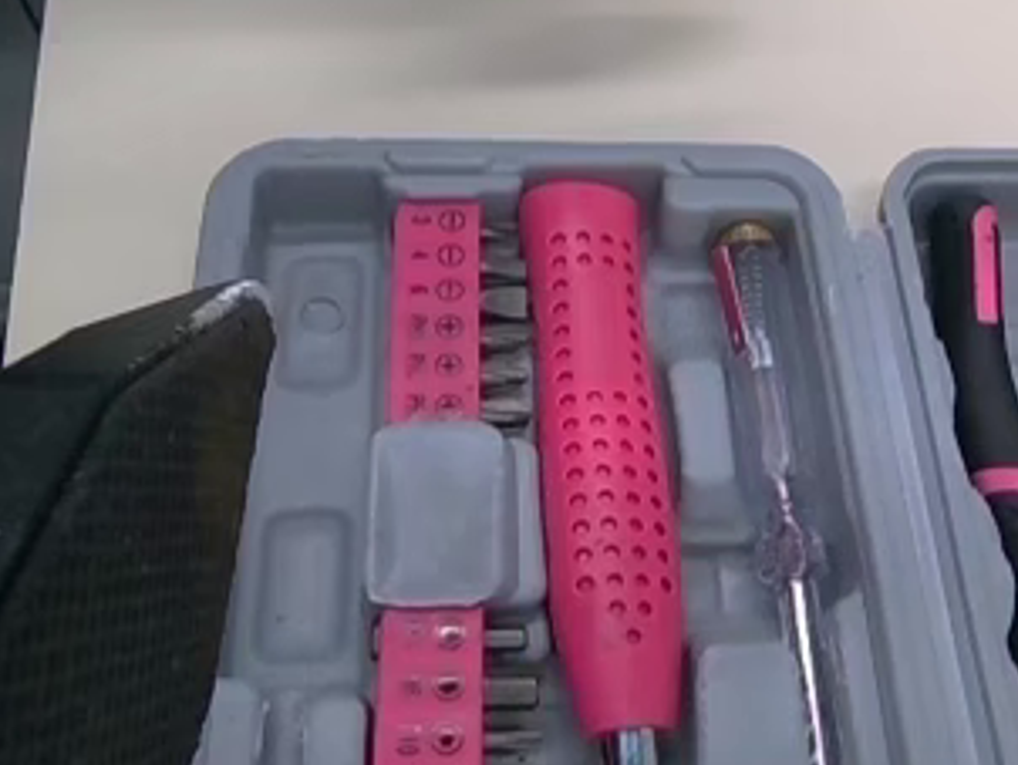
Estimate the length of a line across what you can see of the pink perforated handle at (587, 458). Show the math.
True span ≈ 2.1 cm
Endpoints: (541, 462), (666, 452)
Span in the image = √((666 - 541)² + (462 - 452)²) = 125 px
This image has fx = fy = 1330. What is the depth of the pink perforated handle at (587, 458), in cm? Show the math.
Distance from the camera = focal length × true span / span in the image = 1330 × 2.1 / 125 = 22.3 cm
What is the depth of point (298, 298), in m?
0.246
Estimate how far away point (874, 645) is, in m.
0.207
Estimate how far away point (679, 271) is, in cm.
25.4
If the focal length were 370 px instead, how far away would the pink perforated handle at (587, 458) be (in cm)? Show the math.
Distance from the camera = focal length × true span / span in the image = 370 × 2.1 / 125 = 6.2 cm
